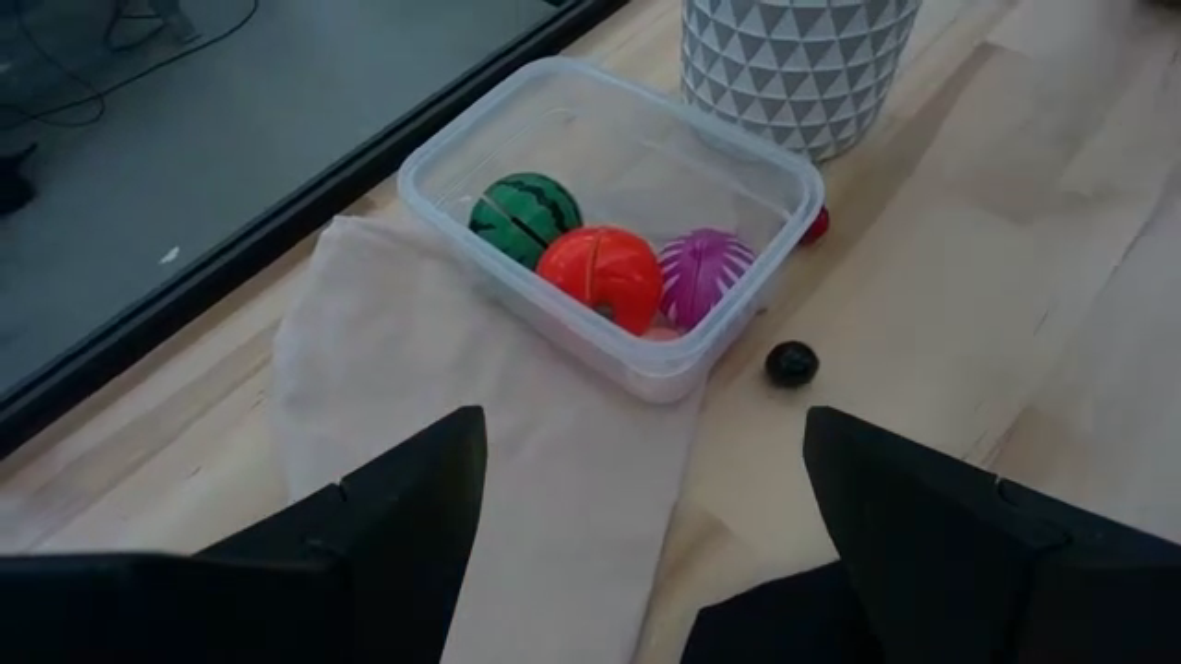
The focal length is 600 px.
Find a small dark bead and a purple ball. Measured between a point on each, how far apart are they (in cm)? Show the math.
Small dark bead: at (794, 362), depth ≈ 29.1 cm
Purple ball: at (703, 273), depth ≈ 28.5 cm
Gap in the image plane ≈ 6.2 cm
Depth gap = 29.1 − 28.5 = 0.6 cm
Total distance = √(gap in the image plane² + depth gap²) = √(6.2² + 0.6²) = 6.2 cm
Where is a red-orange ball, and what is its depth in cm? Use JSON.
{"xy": [600, 273], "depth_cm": 26.5}
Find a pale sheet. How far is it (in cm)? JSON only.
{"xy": [536, 443], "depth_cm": 29.4}
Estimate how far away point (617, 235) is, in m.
0.277
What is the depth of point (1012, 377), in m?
0.297
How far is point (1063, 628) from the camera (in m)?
0.055
